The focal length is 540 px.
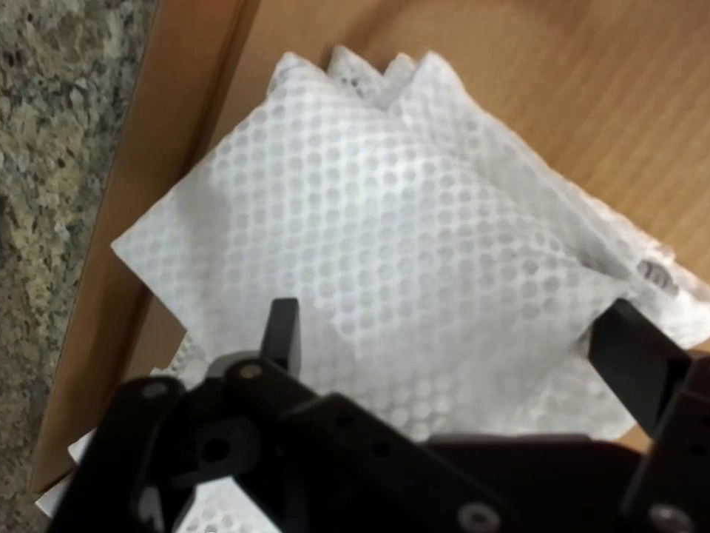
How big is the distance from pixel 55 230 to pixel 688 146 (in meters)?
0.32

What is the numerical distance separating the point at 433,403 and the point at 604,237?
69 millimetres

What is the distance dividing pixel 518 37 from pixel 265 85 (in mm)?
106

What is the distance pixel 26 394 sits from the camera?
1.218ft

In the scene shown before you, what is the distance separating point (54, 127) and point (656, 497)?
1.047 ft

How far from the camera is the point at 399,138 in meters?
0.17

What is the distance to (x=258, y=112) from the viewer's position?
0.18 meters

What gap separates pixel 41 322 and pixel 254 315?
234 mm

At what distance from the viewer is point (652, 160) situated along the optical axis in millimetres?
188

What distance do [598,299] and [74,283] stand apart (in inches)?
11.45

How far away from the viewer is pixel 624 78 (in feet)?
0.60

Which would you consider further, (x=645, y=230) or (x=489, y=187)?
(x=645, y=230)

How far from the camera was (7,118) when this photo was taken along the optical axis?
0.31 metres

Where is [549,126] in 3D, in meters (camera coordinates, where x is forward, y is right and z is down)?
(0.198, 0.071, -0.051)

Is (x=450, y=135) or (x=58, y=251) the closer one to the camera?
(x=450, y=135)

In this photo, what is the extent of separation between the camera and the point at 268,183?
7.11 inches

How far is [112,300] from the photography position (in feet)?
0.92

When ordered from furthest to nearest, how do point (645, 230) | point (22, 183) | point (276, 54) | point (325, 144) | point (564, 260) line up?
point (22, 183)
point (276, 54)
point (645, 230)
point (325, 144)
point (564, 260)

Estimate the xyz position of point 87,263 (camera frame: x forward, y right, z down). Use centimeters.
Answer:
(25.2, -12.5, -0.2)

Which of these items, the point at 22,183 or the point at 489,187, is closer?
the point at 489,187

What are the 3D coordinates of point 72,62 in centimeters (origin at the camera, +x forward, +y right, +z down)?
(27.7, -14.5, -10.5)

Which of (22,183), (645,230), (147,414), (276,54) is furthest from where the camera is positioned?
(22,183)

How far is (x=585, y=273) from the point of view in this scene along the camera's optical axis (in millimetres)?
152
